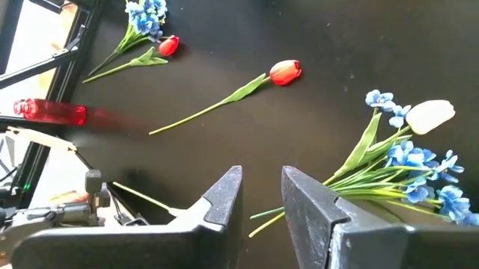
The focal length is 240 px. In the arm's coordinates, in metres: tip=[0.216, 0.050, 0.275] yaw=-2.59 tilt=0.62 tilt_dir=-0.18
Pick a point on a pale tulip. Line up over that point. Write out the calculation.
Pale tulip: at (431, 117)
Going straight down, the gripper lands at: (341, 153)
Offset right in the image ≈ 0.107 m
Offset up in the image ≈ 0.047 m
Image right, in the arm's axes = (cos(yaw), sin(yaw)) = (cos(-2.59), sin(-2.59)) = (-0.852, -0.524)
Image up, in the arm's axes = (-sin(yaw), cos(yaw)) = (0.524, -0.852)
Move = offset right × image right + offset up × image up = 0.107 × (-0.852, -0.524) + 0.047 × (0.524, -0.852) = (-0.067, -0.096) m
Goal = tip + move = (0.216, 0.050) + (-0.067, -0.096) = (0.149, -0.046) m
Distance to move = √((-0.067)² + (-0.096)²) = 0.117 m
Lined up already (within 0.02 m)? 0.117 ≥ 0.02, so no
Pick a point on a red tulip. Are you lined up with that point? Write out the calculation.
Red tulip: at (284, 72)
Going straight down, the gripper lands at: (341, 153)
Offset right in the image ≈ -0.078 m
Offset up in the image ≈ 0.125 m
Image right, in the arm's axes = (cos(yaw), sin(yaw)) = (cos(-2.59), sin(-2.59)) = (-0.852, -0.524)
Image up, in the arm's axes = (-sin(yaw), cos(yaw)) = (0.524, -0.852)
Move = offset right × image right + offset up × image up = -0.078 × (-0.852, -0.524) + 0.125 × (0.524, -0.852) = (0.132, -0.066) m
Goal = tip + move = (0.216, 0.050) + (0.132, -0.066) = (0.348, -0.016) m
Distance to move = √(0.132² + (-0.066)²) = 0.148 m
Lined up (within 0.02 m)? 0.148 ≥ 0.02, so no
